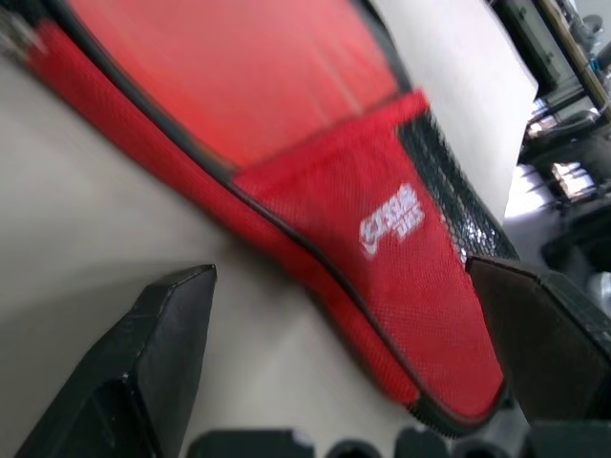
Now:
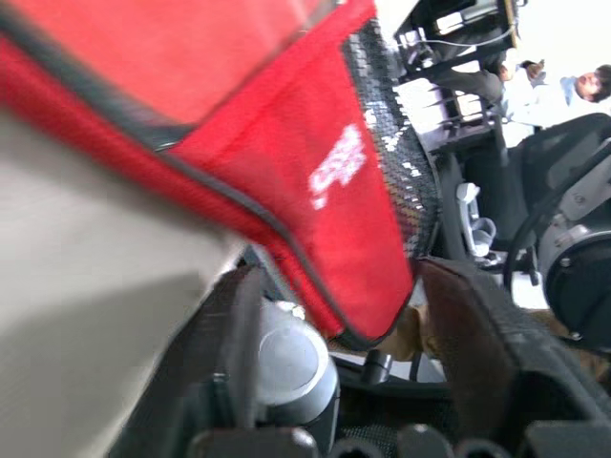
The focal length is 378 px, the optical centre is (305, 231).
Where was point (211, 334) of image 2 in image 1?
on the gripper
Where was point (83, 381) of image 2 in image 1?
out of view
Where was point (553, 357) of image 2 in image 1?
on the gripper
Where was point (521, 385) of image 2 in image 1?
on the gripper
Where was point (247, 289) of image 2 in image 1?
on the gripper
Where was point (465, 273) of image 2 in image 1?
on the gripper
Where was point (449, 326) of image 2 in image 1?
on the gripper
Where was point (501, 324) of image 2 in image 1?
on the gripper
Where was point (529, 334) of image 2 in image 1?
on the gripper
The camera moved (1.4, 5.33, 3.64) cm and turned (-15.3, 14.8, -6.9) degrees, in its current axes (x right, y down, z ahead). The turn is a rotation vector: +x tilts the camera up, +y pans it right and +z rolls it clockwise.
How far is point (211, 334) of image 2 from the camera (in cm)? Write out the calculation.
Match in image 1: it moves with the camera, so can't triangulate
Depth ≈ 7.3 cm
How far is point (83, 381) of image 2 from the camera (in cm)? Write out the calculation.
Match in image 1: out of view, so can't triangulate
Depth ≈ 8.7 cm
